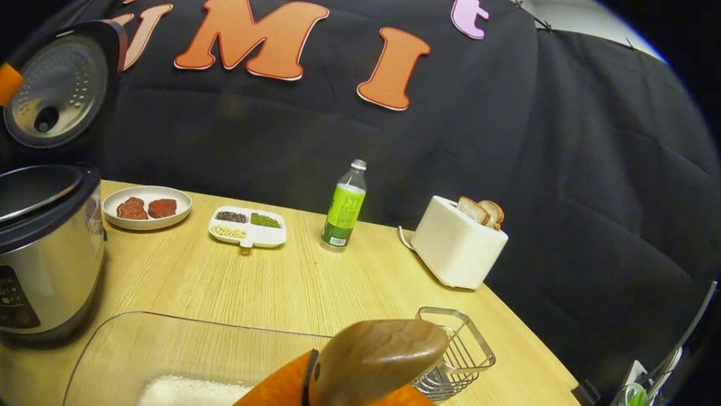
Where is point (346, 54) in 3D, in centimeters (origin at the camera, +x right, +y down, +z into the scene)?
(-2.2, -45.5, 61.6)

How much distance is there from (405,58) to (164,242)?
77.8cm

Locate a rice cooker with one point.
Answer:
(28,258)

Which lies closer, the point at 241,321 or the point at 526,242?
the point at 241,321

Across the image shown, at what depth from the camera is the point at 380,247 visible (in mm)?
628

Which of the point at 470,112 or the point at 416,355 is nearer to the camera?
the point at 416,355

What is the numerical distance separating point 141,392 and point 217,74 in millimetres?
737

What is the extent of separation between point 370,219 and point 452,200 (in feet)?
0.97

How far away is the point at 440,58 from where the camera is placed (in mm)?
688

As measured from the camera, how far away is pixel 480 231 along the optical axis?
19.19 inches

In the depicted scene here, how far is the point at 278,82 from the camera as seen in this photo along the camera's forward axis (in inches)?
23.82

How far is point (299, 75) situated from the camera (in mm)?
609

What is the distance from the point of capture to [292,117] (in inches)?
25.67

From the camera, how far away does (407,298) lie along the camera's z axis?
0.43m

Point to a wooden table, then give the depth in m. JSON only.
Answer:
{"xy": [295, 283], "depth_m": 0.384}

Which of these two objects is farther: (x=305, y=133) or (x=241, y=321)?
(x=305, y=133)

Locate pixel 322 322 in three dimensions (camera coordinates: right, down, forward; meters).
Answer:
(-0.047, 0.174, 0.312)

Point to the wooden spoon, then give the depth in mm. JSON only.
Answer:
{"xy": [374, 366], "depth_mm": 65}

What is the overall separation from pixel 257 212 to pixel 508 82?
976 mm

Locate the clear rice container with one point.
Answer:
(128, 366)

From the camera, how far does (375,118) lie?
711mm
